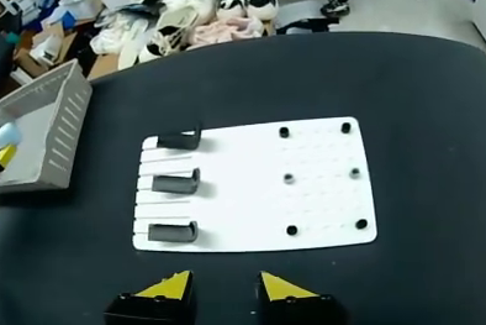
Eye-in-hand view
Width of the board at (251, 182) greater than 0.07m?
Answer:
yes
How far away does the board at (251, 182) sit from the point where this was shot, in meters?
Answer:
0.310m
